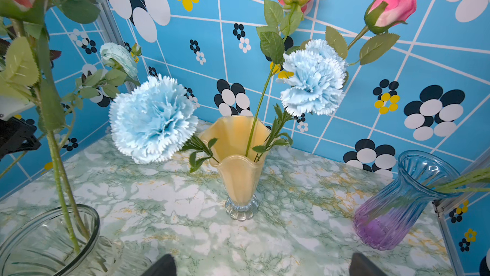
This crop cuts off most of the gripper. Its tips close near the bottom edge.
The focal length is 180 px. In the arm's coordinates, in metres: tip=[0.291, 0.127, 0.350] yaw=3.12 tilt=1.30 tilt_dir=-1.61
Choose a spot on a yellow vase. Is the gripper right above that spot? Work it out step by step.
Yellow vase: at (239, 169)
Where the gripper would land: below the image
Gap right in the image ≈ -0.026 m
Gap up in the image ≈ 0.197 m
Image right, in the arm's axes = (cos(yaw), sin(yaw)) = (cos(3.12), sin(3.12)) = (-1.000, 0.022)
Image up, in the arm's axes = (-sin(yaw), cos(yaw)) = (-0.022, -1.000)
Move = gap right × image right + gap up × image up = -0.026 × (-1.000, 0.022) + 0.197 × (-0.022, -1.000) = (0.022, -0.198) m
Goal = tip + move = (0.291, 0.127) + (0.022, -0.198) = (0.313, -0.071) m
Distance to move = √(0.022² + (-0.198)²) = 0.199 m
Lined up (within 0.02 m)? 0.199 ≥ 0.02, so no
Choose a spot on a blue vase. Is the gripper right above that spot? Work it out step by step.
Blue vase: at (397, 203)
Where the gripper would land: below the image
Gap right in the image ≈ 0.293 m
Gap up in the image ≈ 0.185 m
Image right, in the arm's axes = (cos(yaw), sin(yaw)) = (cos(3.12), sin(3.12)) = (-1.000, 0.022)
Image up, in the arm's axes = (-sin(yaw), cos(yaw)) = (-0.022, -1.000)
Move = gap right × image right + gap up × image up = 0.293 × (-1.000, 0.022) + 0.185 × (-0.022, -1.000) = (-0.297, -0.179) m
Goal = tip + move = (0.291, 0.127) + (-0.297, -0.179) = (-0.006, -0.052) m
Distance to move = √((-0.297)² + (-0.179)²) = 0.347 m
Lined up (within 0.02 m)? 0.347 ≥ 0.02, so no
